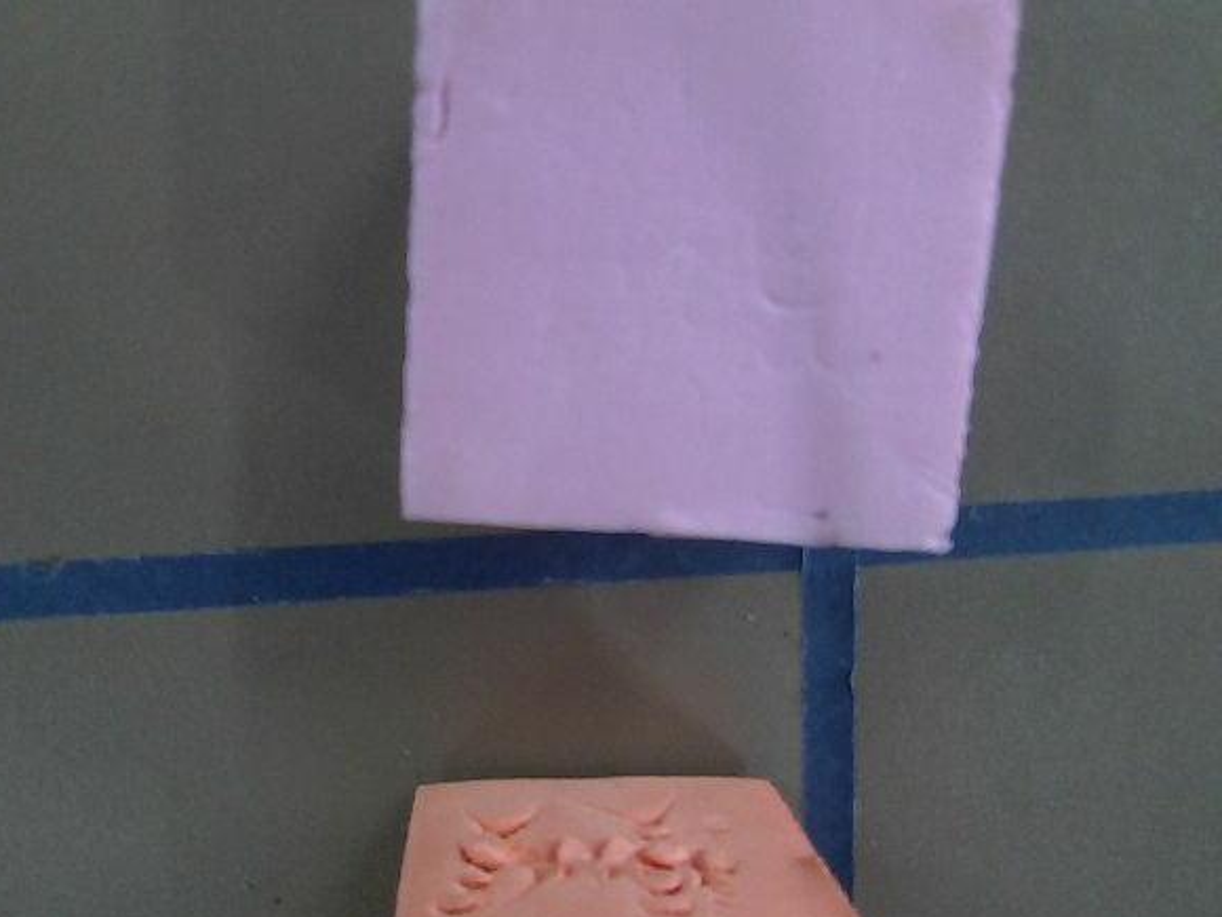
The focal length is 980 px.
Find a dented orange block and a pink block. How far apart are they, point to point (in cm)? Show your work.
Dented orange block: at (620, 899), depth ≈ 13.0 cm
Pink block: at (706, 264), depth ≈ 10.3 cm
Offset across the image ≈ 7.8 cm
Depth offset = 13.0 - 10.3 = 2.7 cm
Total distance = √(offset across the image² + depth offset²) = √(7.8² + 2.7²) = 8.3 cm
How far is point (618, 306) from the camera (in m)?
0.10
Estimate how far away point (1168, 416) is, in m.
0.17
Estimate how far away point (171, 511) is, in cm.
16.3
